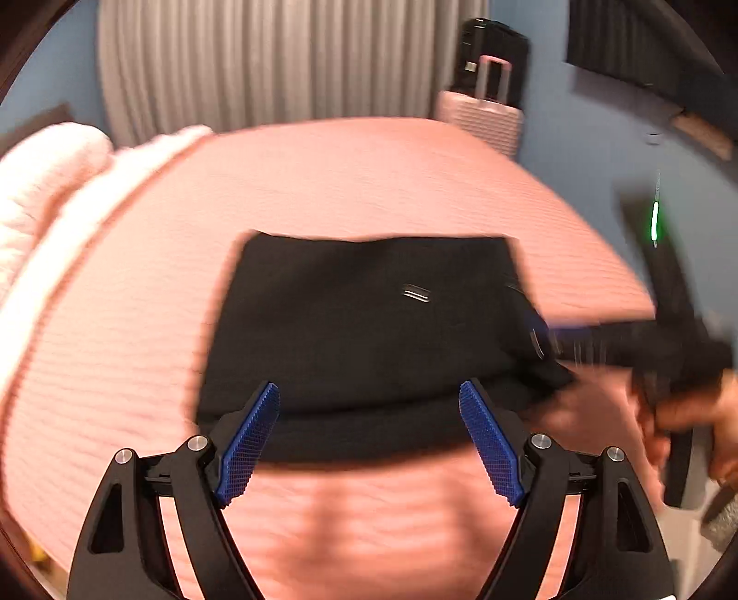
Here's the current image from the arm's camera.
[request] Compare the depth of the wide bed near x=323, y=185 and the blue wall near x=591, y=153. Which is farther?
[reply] blue wall
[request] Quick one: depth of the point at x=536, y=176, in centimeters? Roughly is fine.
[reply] 119
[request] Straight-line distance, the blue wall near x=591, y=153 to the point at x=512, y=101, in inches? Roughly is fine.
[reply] 21
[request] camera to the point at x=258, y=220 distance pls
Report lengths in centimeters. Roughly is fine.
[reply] 40
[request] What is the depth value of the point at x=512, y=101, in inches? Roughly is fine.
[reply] 42
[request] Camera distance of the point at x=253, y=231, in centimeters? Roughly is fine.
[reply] 38
